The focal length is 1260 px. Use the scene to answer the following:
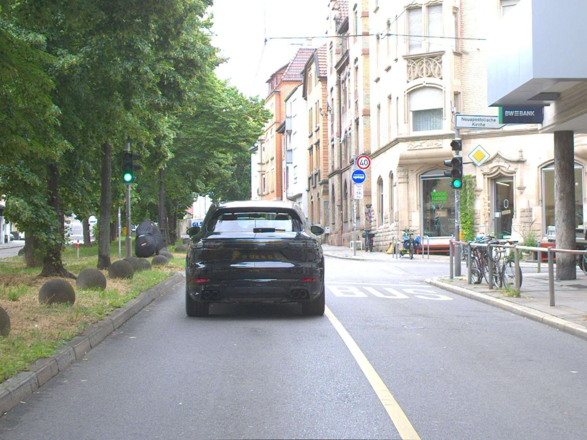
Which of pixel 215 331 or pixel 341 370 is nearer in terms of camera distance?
pixel 341 370

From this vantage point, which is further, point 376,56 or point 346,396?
point 376,56

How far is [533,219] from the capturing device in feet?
165

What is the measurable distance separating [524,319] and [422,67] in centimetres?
3516

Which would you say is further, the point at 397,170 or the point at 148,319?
the point at 397,170

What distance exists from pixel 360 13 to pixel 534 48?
155 ft

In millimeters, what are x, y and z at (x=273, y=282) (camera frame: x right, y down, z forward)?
(-272, 820, 16700)

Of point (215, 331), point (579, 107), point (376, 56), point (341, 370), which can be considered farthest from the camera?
point (376, 56)

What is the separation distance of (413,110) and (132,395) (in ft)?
143

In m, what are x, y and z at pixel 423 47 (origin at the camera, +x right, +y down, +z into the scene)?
(5.49, -7.23, 52.98)

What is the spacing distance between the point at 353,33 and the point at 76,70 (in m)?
57.9

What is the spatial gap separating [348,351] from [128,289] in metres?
6.96

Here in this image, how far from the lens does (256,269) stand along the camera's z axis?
16.7 meters

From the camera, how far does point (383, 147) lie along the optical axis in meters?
61.8

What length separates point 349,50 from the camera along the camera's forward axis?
7729 cm

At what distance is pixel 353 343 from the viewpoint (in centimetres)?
1420

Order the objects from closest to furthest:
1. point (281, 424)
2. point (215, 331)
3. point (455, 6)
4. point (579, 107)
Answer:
point (281, 424)
point (215, 331)
point (579, 107)
point (455, 6)

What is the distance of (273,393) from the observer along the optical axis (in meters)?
10.4

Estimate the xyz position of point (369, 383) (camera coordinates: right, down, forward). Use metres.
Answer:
(0.66, 1.42, 10.94)

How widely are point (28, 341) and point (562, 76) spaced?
1379cm

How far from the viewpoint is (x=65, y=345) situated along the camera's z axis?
40.7ft

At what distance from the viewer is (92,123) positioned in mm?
21312

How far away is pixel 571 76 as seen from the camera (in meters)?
22.9
